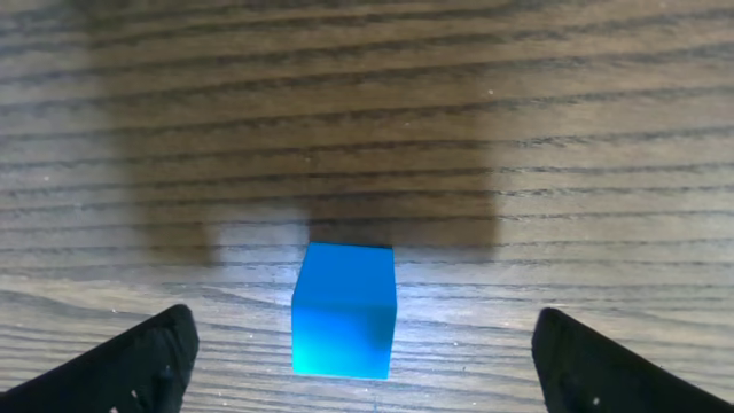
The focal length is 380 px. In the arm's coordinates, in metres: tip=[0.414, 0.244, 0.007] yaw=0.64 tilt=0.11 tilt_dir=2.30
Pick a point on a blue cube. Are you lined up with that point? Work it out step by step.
Blue cube: pixel (343, 310)
Spot straight below the gripper: (366, 325)
Gap right in the image ≈ -0.006 m
Gap up in the image ≈ 0.008 m
Image right, in the arm's axes = (cos(yaw), sin(yaw)) = (cos(0.64), sin(0.64)) = (0.802, 0.597)
Image up, in the arm's axes = (-sin(yaw), cos(yaw)) = (-0.597, 0.802)
Move = gap right × image right + gap up × image up = -0.006 × (0.802, 0.597) + 0.008 × (-0.597, 0.802) = (-0.010, 0.003) m
Target = tip + move = (0.414, 0.244) + (-0.010, 0.003) = (0.404, 0.247) m
Distance to move = √((-0.010)² + 0.003²) = 0.010 m
Lined up (within 0.02 m)? 0.010 < 0.02, so yes
